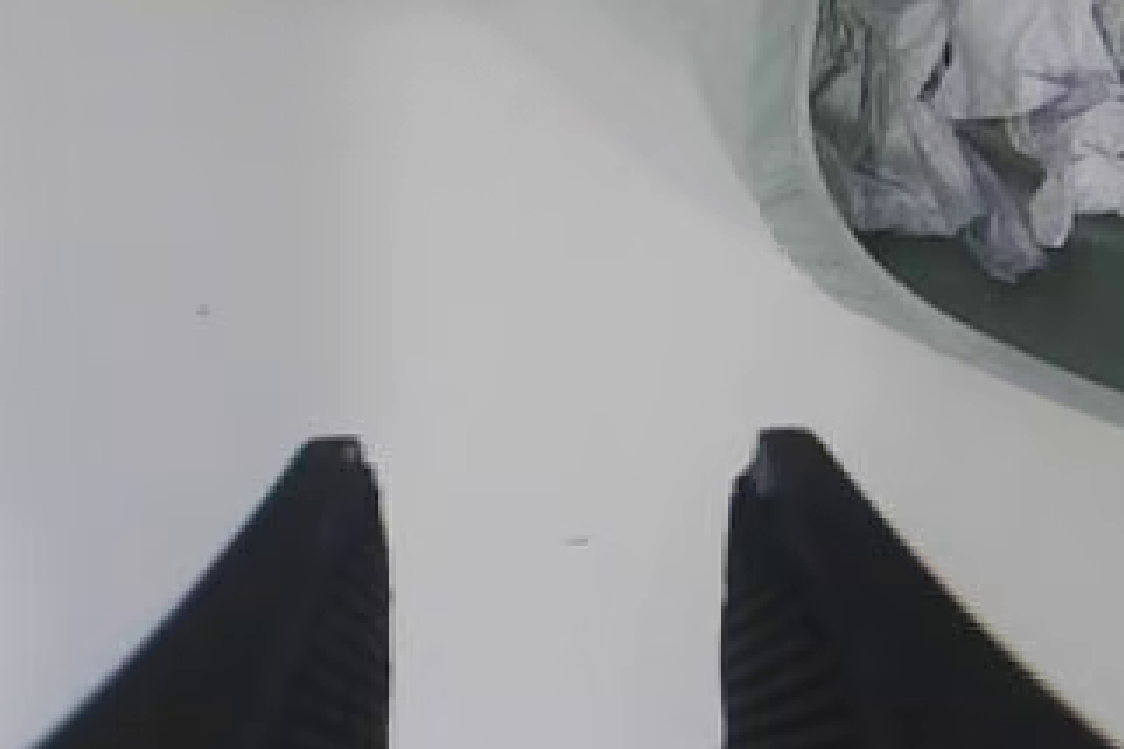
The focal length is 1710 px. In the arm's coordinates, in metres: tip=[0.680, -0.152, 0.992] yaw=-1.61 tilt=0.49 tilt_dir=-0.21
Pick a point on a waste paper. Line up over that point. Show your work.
Waste paper: pixel (999, 40)
Spot straight below the gripper: (432, 320)
Gap right in the image ≈ 0.093 m
Gap up in the image ≈ 0.049 m
Image right, in the arm's axes = (cos(yaw), sin(yaw)) = (cos(-1.61), sin(-1.61)) = (-0.039, -0.999)
Image up, in the arm's axes = (-sin(yaw), cos(yaw)) = (0.999, -0.039)
Move = gap right × image right + gap up × image up = 0.093 × (-0.039, -0.999) + 0.049 × (0.999, -0.039) = (0.045, -0.095) m
New position = tip + move = (0.680, -0.152) + (0.045, -0.095) = (0.725, -0.247) m
Length of the move = √(0.045² + (-0.095)²) = 0.105 m
Lined up before moving (within 0.02 m)? 0.105 ≥ 0.02, so no
